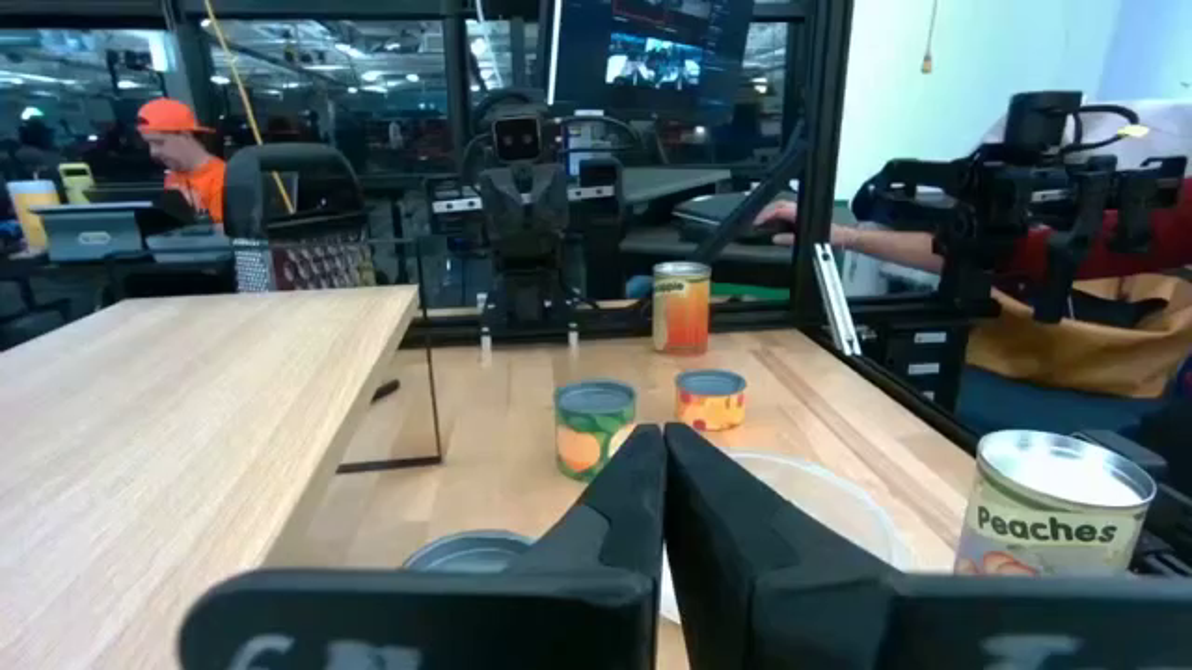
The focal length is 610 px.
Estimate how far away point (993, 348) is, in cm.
134.0
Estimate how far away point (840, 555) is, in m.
0.06
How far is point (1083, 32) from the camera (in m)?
2.56
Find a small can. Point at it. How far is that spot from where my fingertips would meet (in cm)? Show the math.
Where the fingertips would meet: at (657, 446), depth ≈ 11.0 cm
Small can: at (710, 389), depth ≈ 53.1 cm
Forward = object depth - fingertip depth = 53.1 - 11.0 = 42.1 cm
Right of the fingertips ≈ 8.5 cm
Down from the fingertips ≈ 2.3 cm
Distance = √(forward² + right² + down²) = √(42.1² + 8.5² + 2.3²) = 43.0 cm
